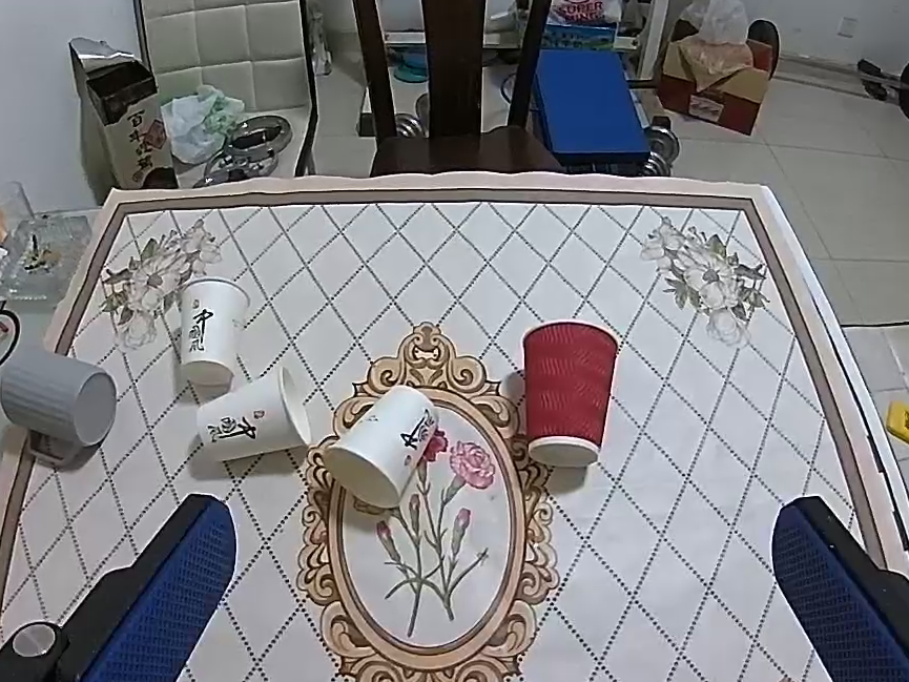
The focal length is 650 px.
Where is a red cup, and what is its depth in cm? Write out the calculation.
Pixel: (569, 357)
Edges: (570, 321), (570, 467)
Span in pixels = 467 - 321 = 146 px
Real span ≈ 12.4 cm
Distance = focal length * real span / span in pixels = 650 * 12.4 / 146 = 55.2 cm
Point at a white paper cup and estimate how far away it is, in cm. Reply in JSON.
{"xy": [212, 306], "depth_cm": 56.9}
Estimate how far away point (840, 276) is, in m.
1.729
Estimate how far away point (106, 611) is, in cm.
7.4
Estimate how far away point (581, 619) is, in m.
0.470
